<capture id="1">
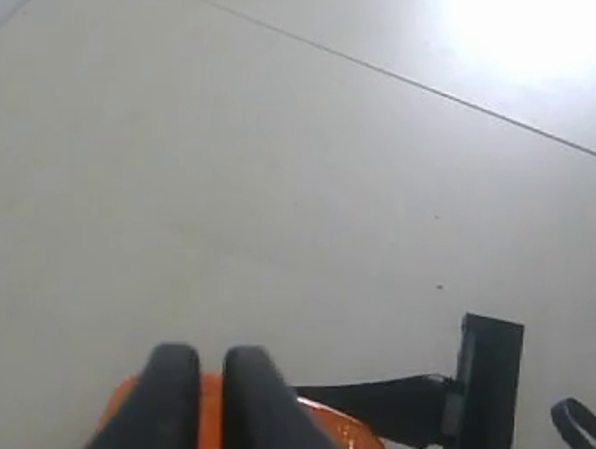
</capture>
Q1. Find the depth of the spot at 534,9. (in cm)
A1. 83.3

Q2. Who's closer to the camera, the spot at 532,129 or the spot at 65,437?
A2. spot at 65,437

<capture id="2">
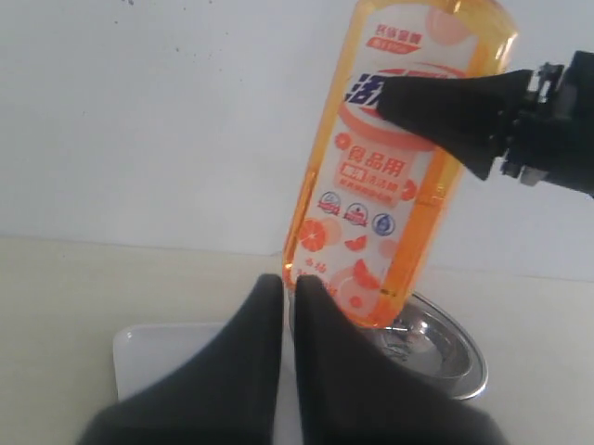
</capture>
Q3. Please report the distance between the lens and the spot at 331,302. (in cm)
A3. 9.9

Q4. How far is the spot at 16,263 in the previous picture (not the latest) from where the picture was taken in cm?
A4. 51.7

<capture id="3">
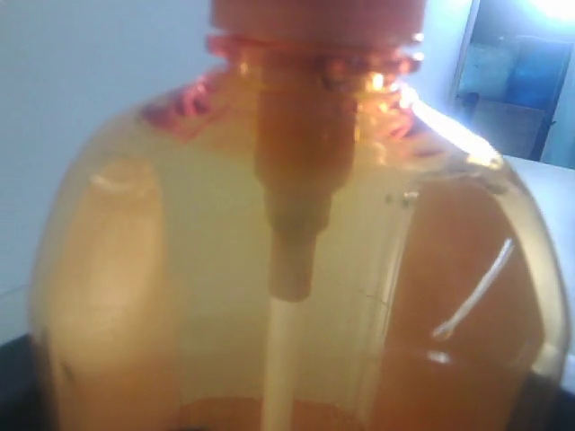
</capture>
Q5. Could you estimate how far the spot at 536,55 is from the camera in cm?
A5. 282.8

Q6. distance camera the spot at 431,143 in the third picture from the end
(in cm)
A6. 67.3

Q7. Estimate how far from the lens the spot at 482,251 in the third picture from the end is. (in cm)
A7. 60.6

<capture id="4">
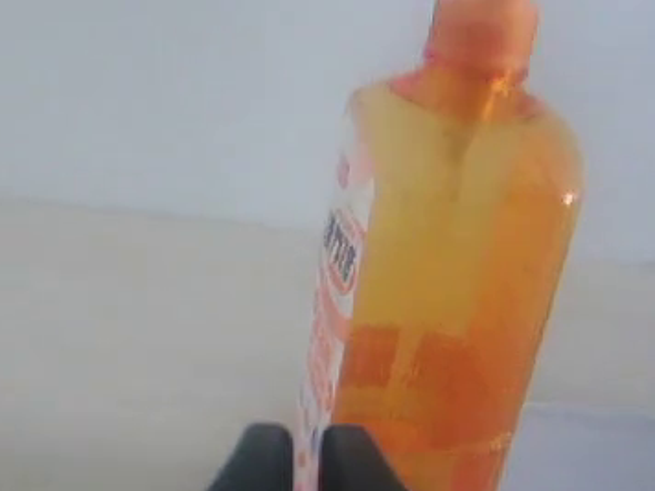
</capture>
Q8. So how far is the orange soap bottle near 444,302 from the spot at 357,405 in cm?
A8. 5.2

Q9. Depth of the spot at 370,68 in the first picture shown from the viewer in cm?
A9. 72.2

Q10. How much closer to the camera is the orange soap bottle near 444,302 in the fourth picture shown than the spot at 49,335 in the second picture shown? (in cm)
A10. 12.6

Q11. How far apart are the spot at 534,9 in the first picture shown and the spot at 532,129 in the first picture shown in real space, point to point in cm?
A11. 18.0

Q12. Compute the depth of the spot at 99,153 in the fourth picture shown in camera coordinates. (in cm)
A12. 66.7

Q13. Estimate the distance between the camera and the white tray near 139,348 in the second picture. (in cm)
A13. 45.1

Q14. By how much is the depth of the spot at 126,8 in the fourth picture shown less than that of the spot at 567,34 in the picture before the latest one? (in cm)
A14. 205.5

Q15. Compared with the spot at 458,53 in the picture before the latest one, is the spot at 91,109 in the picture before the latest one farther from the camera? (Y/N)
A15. N.

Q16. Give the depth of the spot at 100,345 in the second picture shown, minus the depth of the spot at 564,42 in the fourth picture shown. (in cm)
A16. -20.8

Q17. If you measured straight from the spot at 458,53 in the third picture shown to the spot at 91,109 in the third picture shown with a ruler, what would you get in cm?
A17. 176.8

